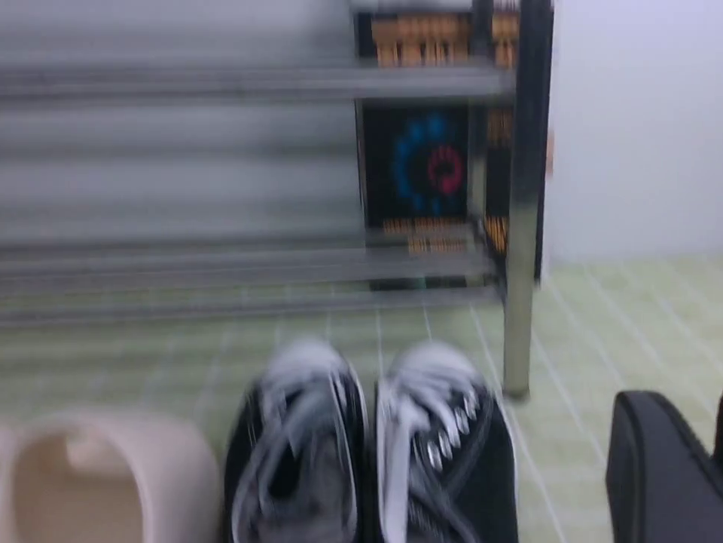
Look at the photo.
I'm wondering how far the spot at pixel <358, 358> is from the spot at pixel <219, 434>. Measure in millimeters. 163 mm
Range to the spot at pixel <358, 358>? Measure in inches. 26.3 in
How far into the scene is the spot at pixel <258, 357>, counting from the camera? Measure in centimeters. 68.9 cm
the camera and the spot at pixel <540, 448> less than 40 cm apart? nope
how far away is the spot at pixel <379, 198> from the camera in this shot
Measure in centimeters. 81.5 cm
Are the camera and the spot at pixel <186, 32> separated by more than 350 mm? yep
